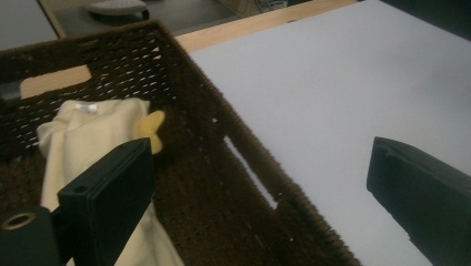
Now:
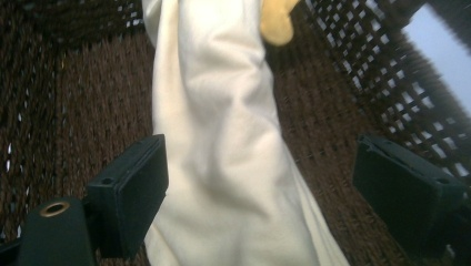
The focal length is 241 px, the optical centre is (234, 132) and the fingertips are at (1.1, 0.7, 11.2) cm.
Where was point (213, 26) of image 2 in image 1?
[89, 154]
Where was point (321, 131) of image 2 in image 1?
[195, 214]
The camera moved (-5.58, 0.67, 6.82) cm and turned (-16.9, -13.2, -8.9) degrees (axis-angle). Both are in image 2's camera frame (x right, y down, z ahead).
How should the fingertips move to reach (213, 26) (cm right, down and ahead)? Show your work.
Match in image 1: (89, 154)
Lens distortion: small
With the camera's turn undone = (89, 154) rotated by (16.9, 13.2, 8.9) degrees = (158, 66)
Parallax in x = 158 - 213 = -55 px
Pixels from centre = 158 - 234 = -76 px
Depth = (focal length * move right - pixels from centre * move ahead) / parallax = (241 * (-5.58) - (-76) * 6.82) / (-55) = (-1344.78 - (-518.32)) / (-55) = -826.46 / (-55) = 15.0 cm
Right of the camera = (x - centre x) * depth / focal length = (213 - 234) * 15.0 / 241 = -1.3 cm
Down from the camera = (y - centre y) * depth / focal length = (26 - 132) * 15.0 / 241 = -6.6 cm
Offset = (right, down, depth) - fingertips = (-1.3, -6.6, 15.0) - (1.1, 0.7, 11.2) = (-2.4, -7.3, 3.8) cm
Between the fingers? no
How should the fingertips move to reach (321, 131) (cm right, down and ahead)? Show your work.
Match in image 1: (195, 214)
Lens distortion: small
With the camera's turn undone = (195, 214) rotated by (16.9, 13.2, 8.9) degrees = (246, 137)
Parallax in x = 246 - 321 = -75 px
Pixels from centre = 246 - 234 = 12 px
Depth = (focal length * move right - pixels from centre * move ahead) / parallax = (241 * (-5.58) - 12 * 6.82) / (-75) = (-1344.78 - 81.84) / (-75) = -1426.62 / (-75) = 19.0 cm
Right of the camera = (x - centre x) * depth / focal length = (321 - 234) * 19.0 / 241 = 6.9 cm
Down from the camera = (y - centre y) * depth / focal length = (131 - 132) * 19.0 / 241 = -0.1 cm
Offset = (right, down, depth) - fingertips = (6.9, -0.1, 19.0) - (1.1, 0.7, 11.2) = (5.8, -0.8, 7.8) cm
Between the fingers? no
